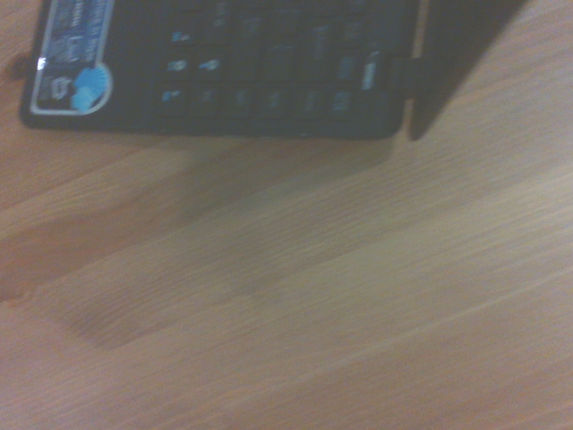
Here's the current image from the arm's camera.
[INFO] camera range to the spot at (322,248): 0.276 m.
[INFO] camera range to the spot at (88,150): 0.301 m.
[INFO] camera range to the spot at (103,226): 0.294 m.
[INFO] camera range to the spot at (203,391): 0.275 m.
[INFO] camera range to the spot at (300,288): 0.275 m.
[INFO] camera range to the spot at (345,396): 0.265 m.
